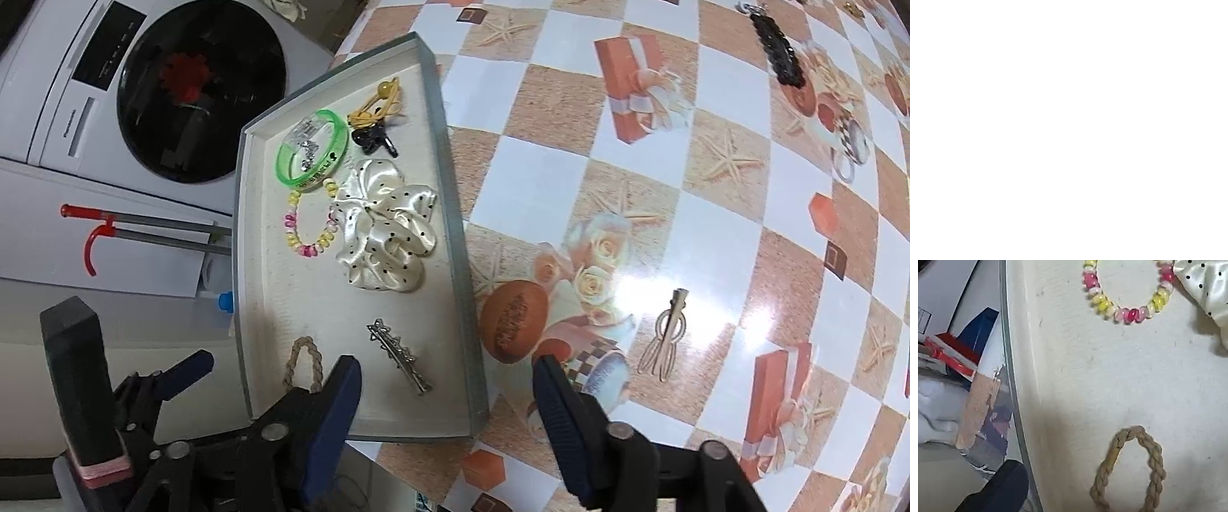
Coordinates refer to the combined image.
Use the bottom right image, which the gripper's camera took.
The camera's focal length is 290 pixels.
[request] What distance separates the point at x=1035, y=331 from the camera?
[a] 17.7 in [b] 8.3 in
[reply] [b] 8.3 in
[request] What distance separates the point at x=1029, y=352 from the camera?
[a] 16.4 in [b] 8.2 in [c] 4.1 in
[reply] [b] 8.2 in
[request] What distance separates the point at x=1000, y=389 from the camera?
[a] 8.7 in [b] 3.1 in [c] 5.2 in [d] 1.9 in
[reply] [a] 8.7 in
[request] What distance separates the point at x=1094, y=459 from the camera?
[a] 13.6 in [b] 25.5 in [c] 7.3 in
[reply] [c] 7.3 in
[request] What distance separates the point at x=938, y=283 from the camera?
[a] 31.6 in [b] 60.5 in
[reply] [a] 31.6 in
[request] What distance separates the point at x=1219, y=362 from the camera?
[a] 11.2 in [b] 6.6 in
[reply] [b] 6.6 in
